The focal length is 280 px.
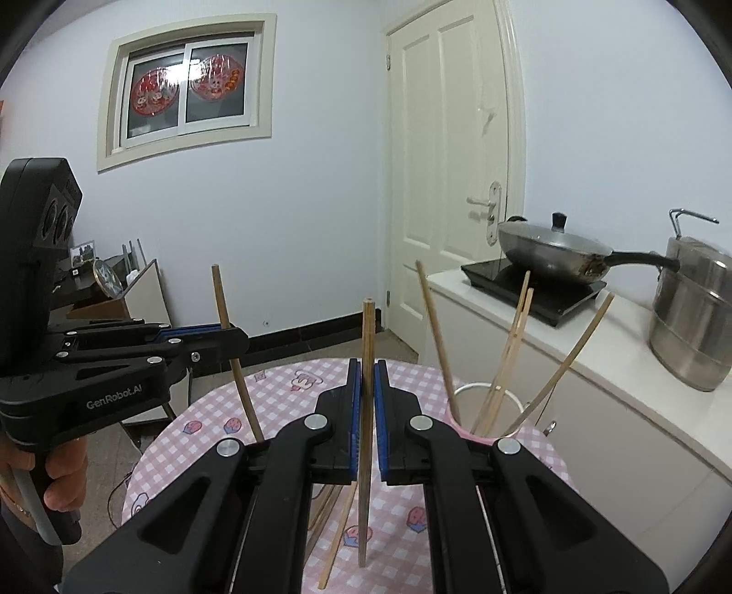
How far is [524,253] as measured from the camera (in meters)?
0.540

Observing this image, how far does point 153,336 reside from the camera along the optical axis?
129mm

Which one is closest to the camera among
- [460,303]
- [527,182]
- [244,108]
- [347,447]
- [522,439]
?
[347,447]

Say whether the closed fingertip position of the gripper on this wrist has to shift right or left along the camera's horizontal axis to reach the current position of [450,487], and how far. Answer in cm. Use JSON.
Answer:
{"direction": "right", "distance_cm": 1.9}

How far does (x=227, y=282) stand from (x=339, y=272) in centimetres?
69.1

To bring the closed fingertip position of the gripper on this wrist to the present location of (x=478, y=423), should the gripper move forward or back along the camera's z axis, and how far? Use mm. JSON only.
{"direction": "forward", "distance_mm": 136}

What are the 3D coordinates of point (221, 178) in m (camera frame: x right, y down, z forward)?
(-0.760, -0.630, 1.267)

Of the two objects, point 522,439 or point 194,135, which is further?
point 194,135

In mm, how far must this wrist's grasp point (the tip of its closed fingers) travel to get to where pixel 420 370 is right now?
360

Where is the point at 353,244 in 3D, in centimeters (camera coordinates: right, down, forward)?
(-7.0, -33.1, 173.0)

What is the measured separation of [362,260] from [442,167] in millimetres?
804

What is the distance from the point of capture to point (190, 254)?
1.324m

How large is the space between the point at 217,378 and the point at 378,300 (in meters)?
1.177

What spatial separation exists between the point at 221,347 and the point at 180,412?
1333 millimetres

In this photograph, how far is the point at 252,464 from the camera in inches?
2.56

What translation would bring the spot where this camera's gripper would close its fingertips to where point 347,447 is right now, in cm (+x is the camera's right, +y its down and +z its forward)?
(-0.6, 0.6, -5.7)

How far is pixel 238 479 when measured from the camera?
0.057 metres

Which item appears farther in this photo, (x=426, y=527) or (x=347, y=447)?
(x=426, y=527)

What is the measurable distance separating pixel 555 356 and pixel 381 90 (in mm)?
1696

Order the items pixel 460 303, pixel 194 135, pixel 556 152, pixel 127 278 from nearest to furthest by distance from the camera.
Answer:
pixel 460 303
pixel 556 152
pixel 127 278
pixel 194 135

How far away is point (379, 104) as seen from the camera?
143.4cm

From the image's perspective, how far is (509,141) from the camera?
2.691 ft

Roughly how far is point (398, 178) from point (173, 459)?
1.592 m

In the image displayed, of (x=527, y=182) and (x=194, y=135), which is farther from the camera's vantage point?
(x=194, y=135)

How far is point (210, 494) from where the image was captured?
47 mm

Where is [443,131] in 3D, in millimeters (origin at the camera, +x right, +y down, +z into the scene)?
(361, -763, 1101)

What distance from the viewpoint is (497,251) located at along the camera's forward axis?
1016 millimetres
